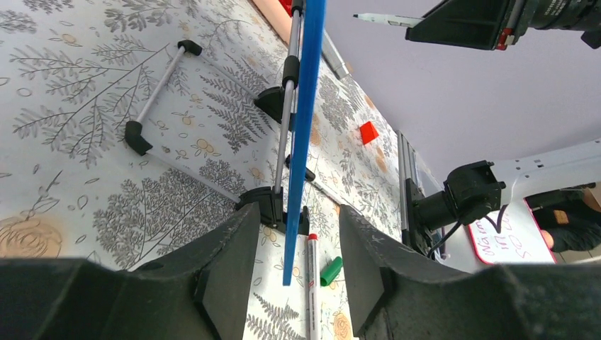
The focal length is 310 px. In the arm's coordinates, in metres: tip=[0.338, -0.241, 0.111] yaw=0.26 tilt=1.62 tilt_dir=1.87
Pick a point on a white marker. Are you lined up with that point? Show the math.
White marker: at (312, 242)
Spot straight below the gripper: (297, 211)
Offset right in the image ~ 0.114 m
Offset up in the image ~ 0.071 m, after correcting for the viewing angle (in raw pixels, the point is below the landing spot)
Image right, in the arm's axes = (cos(yaw), sin(yaw)) = (cos(0.26), sin(0.26)) = (0.966, 0.257)
Image up, in the arm's axes = (-sin(yaw), cos(yaw)) = (-0.257, 0.966)
Move = offset right * image right + offset up * image up = 0.114 * (0.966, 0.257) + 0.071 * (-0.257, 0.966) = (0.092, 0.098) m
New position = tip + move = (0.338, -0.241) + (0.092, 0.098) = (0.430, -0.143) m
Distance to move = sqrt(0.092**2 + 0.098**2) = 0.134 m
Lined up (within 0.02 m)? 0.134 >= 0.02, so no
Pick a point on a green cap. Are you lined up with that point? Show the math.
Green cap: at (330, 272)
Spot straight below the gripper: (297, 211)
Offset right in the image ~ 0.140 m
Offset up in the image ~ 0.048 m, after correcting for the viewing angle (in raw pixels, the point is below the landing spot)
Image right, in the arm's axes = (cos(yaw), sin(yaw)) = (cos(0.26), sin(0.26)) = (0.966, 0.257)
Image up, in the arm's axes = (-sin(yaw), cos(yaw)) = (-0.257, 0.966)
Move = offset right * image right + offset up * image up = 0.140 * (0.966, 0.257) + 0.048 * (-0.257, 0.966) = (0.123, 0.082) m
New position = tip + move = (0.338, -0.241) + (0.123, 0.082) = (0.461, -0.159) m
Distance to move = sqrt(0.123**2 + 0.082**2) = 0.148 m
Lined up (within 0.02 m)? 0.148 >= 0.02, so no
